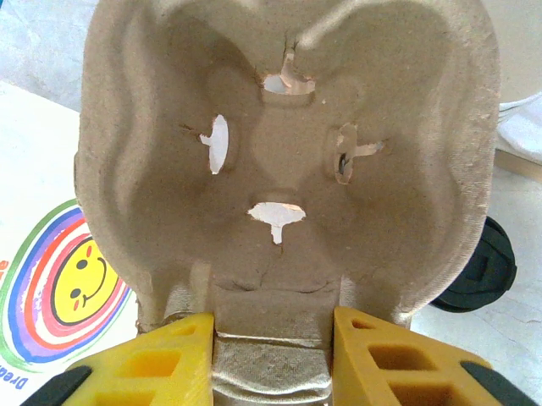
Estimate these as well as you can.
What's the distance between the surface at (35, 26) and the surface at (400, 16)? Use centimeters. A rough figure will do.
61 cm or so.
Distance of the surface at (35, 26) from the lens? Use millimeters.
Estimated at 501 mm.
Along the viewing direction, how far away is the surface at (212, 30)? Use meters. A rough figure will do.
The depth is 0.10 m.
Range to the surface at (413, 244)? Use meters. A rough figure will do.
0.09 m or so.
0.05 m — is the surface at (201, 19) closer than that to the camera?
Nope.
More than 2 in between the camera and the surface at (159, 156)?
Yep.
